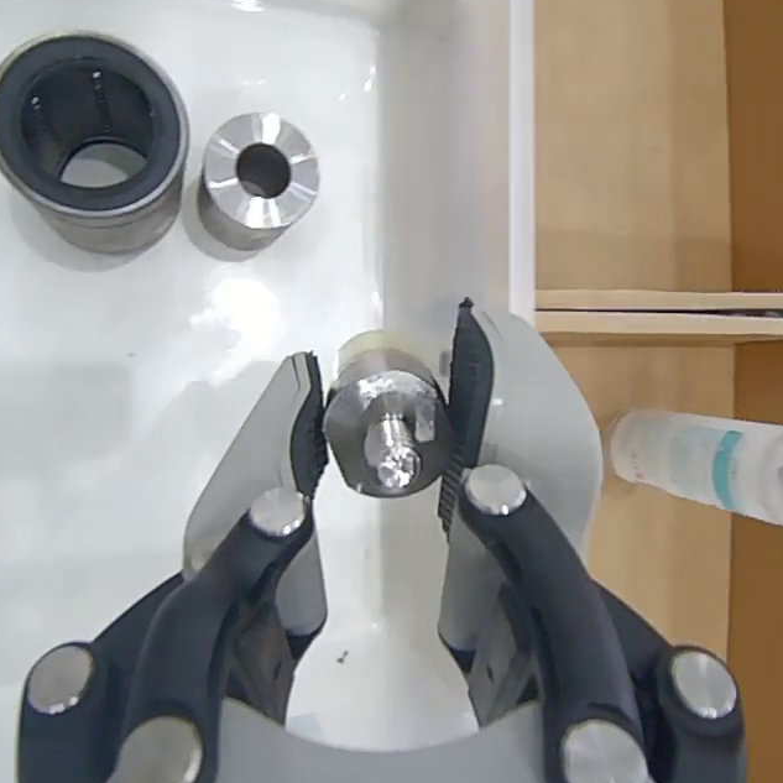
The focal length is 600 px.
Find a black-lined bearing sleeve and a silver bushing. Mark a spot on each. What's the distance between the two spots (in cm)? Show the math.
Black-lined bearing sleeve: pixel (85, 141), depth ~ 21.4 cm
Silver bushing: pixel (259, 181), depth ~ 20.8 cm
Offset across the image ~ 6.7 cm
Depth offset = 21.4 - 20.8 = 0.6 cm
Distance = sqrt(offset across the image**2 + depth offset**2) = sqrt(6.7**2 + 0.6**2) = 6.7 cm
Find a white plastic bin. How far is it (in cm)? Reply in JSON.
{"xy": [504, 99], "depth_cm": 18.1}
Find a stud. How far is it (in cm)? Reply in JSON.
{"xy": [367, 415], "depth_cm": 11.0}
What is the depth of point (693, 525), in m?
0.336
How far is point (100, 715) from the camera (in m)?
0.068
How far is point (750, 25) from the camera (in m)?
0.324
